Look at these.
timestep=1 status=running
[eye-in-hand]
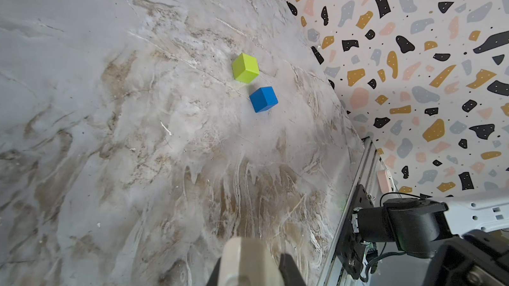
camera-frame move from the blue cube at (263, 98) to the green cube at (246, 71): 27 mm left, 38 mm up and 6 mm back
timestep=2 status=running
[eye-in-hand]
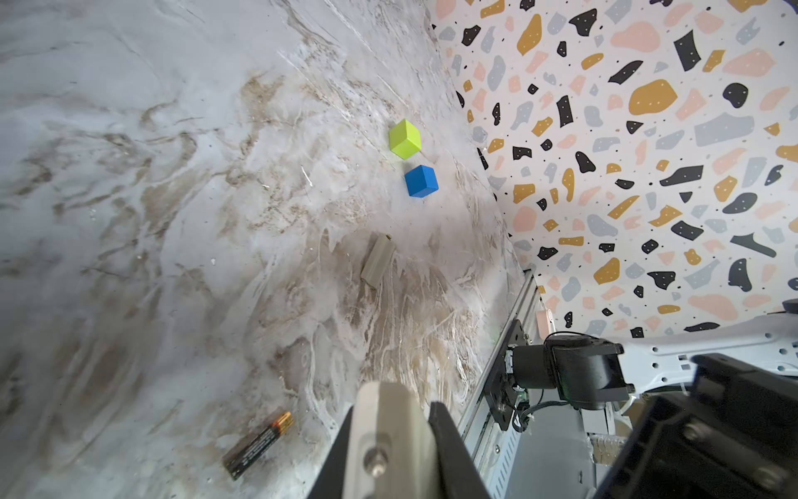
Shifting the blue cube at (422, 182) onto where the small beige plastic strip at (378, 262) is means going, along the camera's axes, 53 mm left, 96 mm down and 69 mm back.
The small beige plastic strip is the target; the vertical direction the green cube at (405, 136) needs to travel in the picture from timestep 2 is down.
